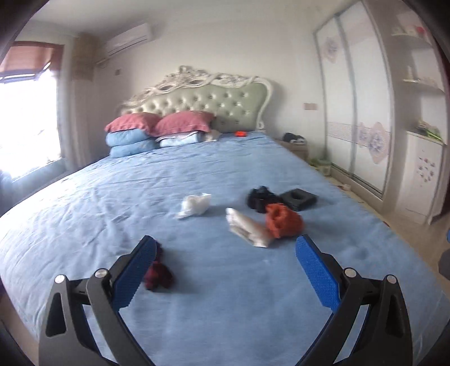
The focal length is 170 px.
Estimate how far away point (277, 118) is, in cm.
200.0
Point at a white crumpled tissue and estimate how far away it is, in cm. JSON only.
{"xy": [195, 205], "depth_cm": 34.7}
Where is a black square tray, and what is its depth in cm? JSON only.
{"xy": [299, 198], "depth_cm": 36.6}
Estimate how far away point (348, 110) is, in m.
1.38
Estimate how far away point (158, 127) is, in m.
1.60
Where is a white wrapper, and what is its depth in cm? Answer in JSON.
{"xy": [247, 228], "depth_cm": 25.3}
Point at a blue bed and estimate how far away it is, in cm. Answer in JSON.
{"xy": [197, 174], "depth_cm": 63.5}
